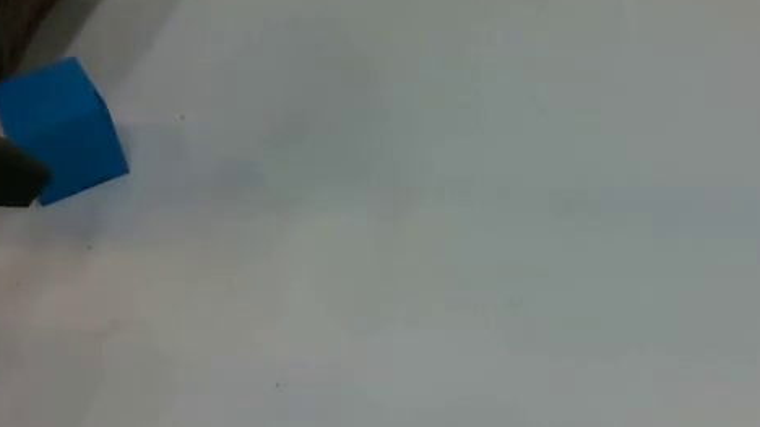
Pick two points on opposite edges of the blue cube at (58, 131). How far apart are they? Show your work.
Actual size ~ 6.5 cm
Opposite edges: (35, 72), (82, 189)
Size in the image = sqrt((82 - 35)**2 + (189 - 72)**2) = 126 px
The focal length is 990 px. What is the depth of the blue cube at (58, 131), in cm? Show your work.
Distance = focal length * actual size / size in the image = 990 * 6.5 / 126 = 51.1 cm
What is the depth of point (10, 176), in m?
0.409
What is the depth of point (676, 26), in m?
0.642
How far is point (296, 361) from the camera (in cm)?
46.8
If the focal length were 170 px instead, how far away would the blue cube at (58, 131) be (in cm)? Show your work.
Distance = focal length * actual size / size in the image = 170 * 6.5 / 126 = 8.8 cm
